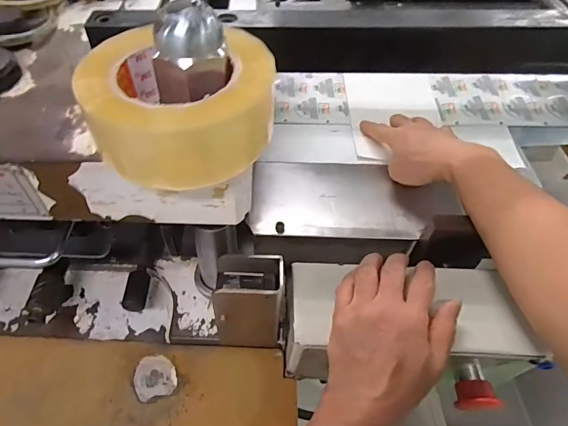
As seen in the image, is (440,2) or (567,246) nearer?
(567,246)

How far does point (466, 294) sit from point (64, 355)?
0.420 metres

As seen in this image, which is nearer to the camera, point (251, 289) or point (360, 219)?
point (251, 289)

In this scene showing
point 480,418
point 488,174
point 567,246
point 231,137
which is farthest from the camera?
point 480,418

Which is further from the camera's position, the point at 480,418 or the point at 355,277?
the point at 480,418

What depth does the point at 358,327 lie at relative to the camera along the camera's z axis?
31.7cm

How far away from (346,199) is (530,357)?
222 mm

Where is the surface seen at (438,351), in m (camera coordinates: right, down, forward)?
(0.121, 0.110, 0.324)

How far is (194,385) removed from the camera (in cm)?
40.3

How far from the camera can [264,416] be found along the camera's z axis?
39.2cm

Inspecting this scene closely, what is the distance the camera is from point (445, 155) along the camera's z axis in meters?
0.395

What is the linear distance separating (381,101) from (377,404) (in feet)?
1.390

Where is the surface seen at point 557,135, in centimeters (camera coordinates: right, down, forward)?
(37.9, -10.8, 58.7)

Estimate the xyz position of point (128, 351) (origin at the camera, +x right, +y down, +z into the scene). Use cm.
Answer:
(-17.4, 15.5, 42.0)

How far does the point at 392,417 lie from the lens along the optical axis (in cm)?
29.7

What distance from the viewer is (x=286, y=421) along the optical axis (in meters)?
0.396

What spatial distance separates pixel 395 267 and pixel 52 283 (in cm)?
35.8

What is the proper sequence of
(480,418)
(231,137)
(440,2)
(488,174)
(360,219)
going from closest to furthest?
1. (231,137)
2. (488,174)
3. (360,219)
4. (440,2)
5. (480,418)

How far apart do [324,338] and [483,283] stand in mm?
161

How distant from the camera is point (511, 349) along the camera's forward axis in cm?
34.9

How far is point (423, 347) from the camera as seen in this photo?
31.3cm

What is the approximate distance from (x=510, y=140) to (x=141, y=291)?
1.643ft

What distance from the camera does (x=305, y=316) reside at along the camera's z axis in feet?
1.134
